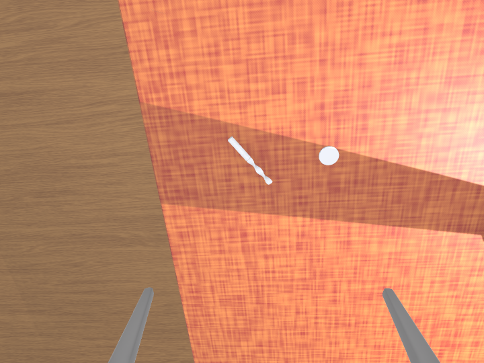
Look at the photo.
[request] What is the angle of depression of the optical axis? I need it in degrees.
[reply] approximately 66°
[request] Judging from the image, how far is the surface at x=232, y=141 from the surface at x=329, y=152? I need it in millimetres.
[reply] approximately 95mm
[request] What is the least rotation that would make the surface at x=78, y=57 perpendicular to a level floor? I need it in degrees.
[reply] approximately 90°
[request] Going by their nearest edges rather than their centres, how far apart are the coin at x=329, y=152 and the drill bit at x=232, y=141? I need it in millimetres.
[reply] approximately 52mm
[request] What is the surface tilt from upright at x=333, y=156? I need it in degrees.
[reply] approximately 90°
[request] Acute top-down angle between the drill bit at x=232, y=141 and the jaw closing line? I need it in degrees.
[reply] approximately 49°
